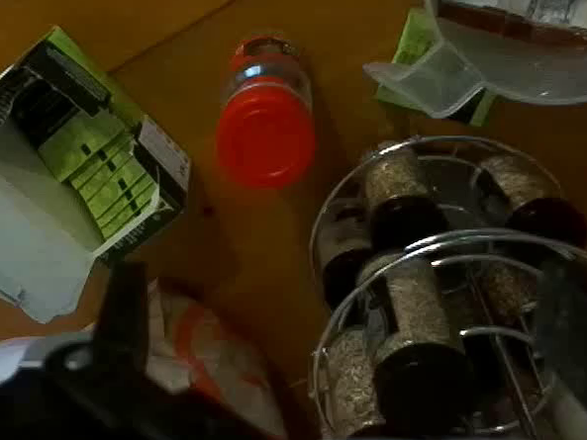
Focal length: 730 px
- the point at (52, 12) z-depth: 470 mm
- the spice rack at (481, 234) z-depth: 407 mm
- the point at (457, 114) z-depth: 514 mm
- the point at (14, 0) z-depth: 466 mm
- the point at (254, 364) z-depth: 578 mm
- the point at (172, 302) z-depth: 551 mm
